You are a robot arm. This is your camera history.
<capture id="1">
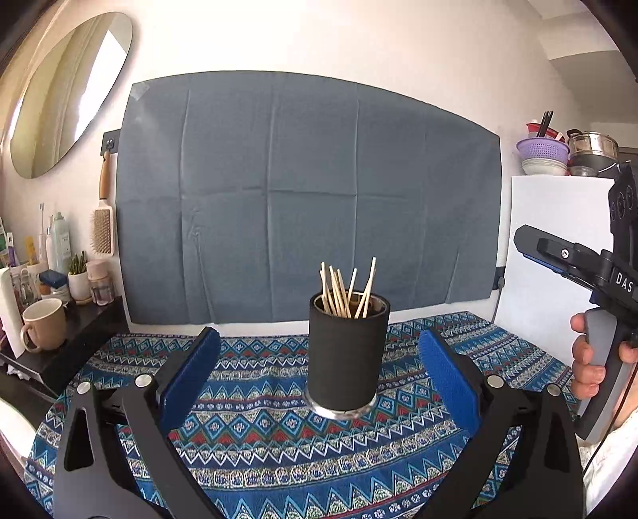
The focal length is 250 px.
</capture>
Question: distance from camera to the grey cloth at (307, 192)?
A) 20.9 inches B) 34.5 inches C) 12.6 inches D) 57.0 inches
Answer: A

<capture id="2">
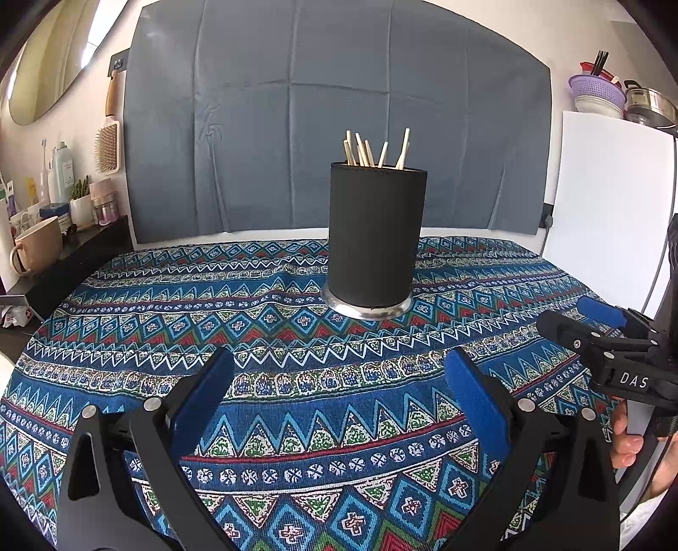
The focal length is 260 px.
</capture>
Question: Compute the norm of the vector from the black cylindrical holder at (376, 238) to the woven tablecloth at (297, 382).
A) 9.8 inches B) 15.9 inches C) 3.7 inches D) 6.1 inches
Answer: D

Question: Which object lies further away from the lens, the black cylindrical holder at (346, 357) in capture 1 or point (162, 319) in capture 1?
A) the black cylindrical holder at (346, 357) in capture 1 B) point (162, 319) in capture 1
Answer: B

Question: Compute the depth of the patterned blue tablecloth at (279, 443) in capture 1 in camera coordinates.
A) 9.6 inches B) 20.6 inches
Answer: A

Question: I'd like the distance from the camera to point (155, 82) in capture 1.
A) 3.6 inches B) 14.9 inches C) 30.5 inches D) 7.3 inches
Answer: B

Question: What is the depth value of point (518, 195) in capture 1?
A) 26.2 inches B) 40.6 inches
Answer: A

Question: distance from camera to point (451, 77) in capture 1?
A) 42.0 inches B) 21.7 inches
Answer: B

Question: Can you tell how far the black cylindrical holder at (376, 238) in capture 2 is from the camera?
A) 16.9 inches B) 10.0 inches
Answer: B

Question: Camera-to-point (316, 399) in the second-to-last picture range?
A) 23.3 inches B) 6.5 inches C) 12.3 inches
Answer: C

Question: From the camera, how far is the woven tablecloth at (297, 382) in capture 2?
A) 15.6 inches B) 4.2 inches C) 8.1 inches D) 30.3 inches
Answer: C

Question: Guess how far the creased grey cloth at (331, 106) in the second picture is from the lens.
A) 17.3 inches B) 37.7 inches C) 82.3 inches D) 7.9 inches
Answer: A

